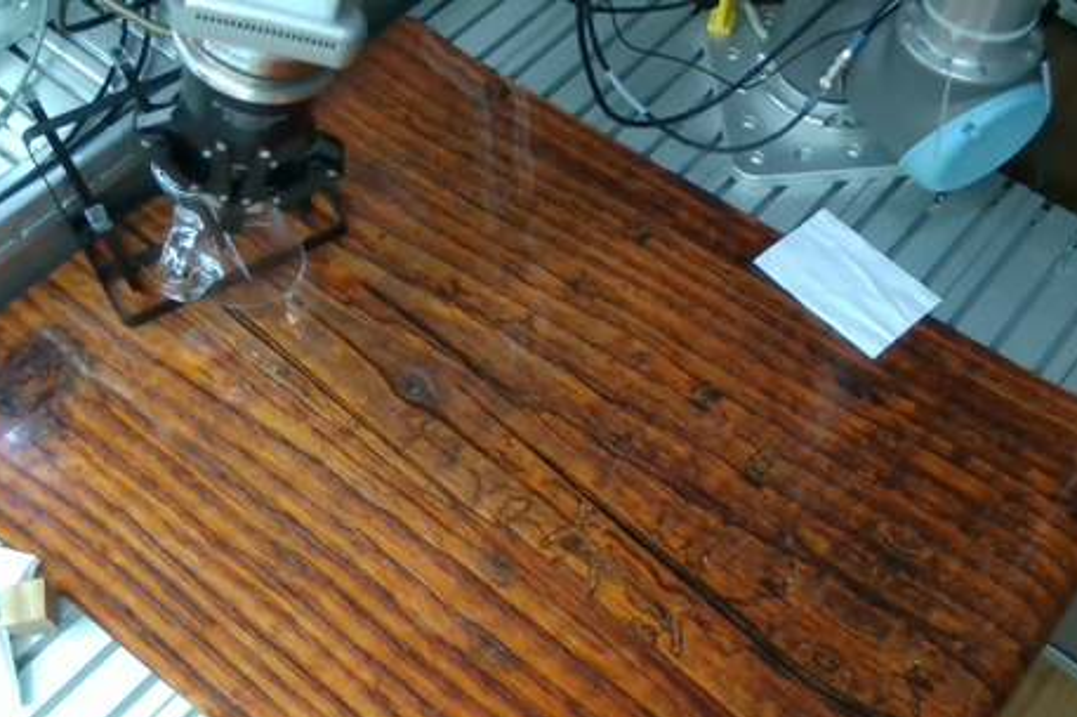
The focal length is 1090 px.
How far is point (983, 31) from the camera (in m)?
0.788
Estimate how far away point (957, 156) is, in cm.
85.8
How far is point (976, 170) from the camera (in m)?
0.904
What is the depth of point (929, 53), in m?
0.821
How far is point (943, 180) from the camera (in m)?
0.885
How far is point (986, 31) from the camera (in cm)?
78.7
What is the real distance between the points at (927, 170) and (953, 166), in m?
0.020
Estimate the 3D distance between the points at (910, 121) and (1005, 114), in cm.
7.2
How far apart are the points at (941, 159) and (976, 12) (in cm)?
11.6
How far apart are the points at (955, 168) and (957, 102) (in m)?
0.059
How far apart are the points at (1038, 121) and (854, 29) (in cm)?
16.7
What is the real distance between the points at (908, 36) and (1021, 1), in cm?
9.2
